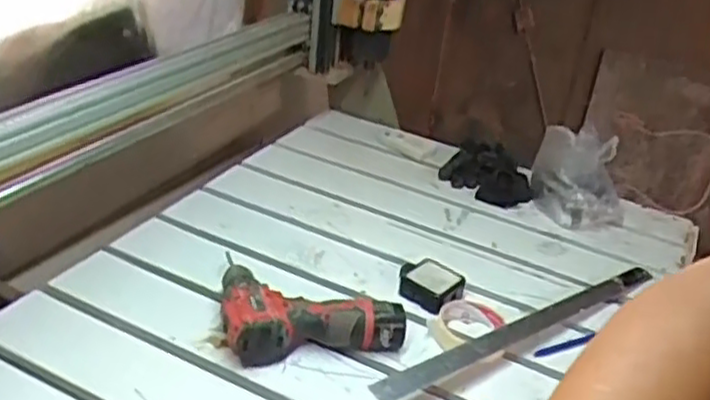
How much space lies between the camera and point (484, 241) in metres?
1.05

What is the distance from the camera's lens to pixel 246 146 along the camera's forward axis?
1575mm

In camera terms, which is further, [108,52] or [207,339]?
[108,52]

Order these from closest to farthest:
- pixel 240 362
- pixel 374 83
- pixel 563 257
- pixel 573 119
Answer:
pixel 240 362 → pixel 563 257 → pixel 374 83 → pixel 573 119

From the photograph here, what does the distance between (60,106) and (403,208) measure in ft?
1.81

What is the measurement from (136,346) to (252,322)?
0.14 meters

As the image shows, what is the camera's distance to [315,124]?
1305mm

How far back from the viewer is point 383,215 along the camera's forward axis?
109.1cm

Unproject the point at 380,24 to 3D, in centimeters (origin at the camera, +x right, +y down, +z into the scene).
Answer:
(4.2, -28.8, 119.8)

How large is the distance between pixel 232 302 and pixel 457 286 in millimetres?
304

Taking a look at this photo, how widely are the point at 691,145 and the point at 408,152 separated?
4.979 ft

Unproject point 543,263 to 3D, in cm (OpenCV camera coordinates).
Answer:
(26.8, 9.0, 103.6)

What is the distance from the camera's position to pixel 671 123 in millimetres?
2341

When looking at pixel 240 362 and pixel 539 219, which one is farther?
pixel 539 219

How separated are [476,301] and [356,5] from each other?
1.773 feet

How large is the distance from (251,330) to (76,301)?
8.96 inches

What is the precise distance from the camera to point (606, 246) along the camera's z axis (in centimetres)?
110.9

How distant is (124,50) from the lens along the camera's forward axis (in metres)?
1.18

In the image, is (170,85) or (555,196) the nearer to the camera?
(555,196)

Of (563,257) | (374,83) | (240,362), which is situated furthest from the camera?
(374,83)

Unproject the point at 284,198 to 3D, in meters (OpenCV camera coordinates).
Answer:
(-0.102, -0.002, 1.054)

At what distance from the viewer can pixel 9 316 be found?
0.81m

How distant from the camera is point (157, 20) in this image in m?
1.26
